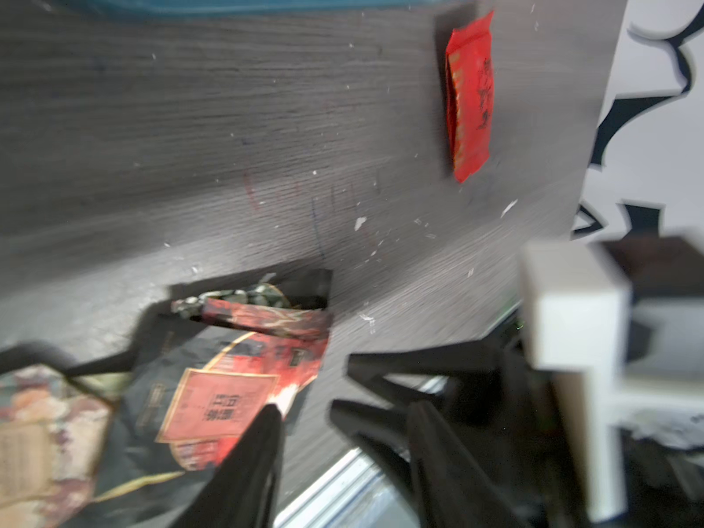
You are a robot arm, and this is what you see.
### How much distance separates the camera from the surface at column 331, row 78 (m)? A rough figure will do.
The surface at column 331, row 78 sits 0.16 metres from the camera.

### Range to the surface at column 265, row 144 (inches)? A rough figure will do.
In this image, the depth of the surface at column 265, row 144 is roughly 6 inches.

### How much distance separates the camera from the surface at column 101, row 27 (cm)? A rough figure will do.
The range from the camera to the surface at column 101, row 27 is 10 centimetres.

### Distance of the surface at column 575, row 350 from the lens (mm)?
The z-distance from the camera to the surface at column 575, row 350 is 82 millimetres.

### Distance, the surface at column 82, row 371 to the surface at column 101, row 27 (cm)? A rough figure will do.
The straight-line distance between the surface at column 82, row 371 and the surface at column 101, row 27 is 13 centimetres.

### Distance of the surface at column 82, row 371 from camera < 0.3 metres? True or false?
true

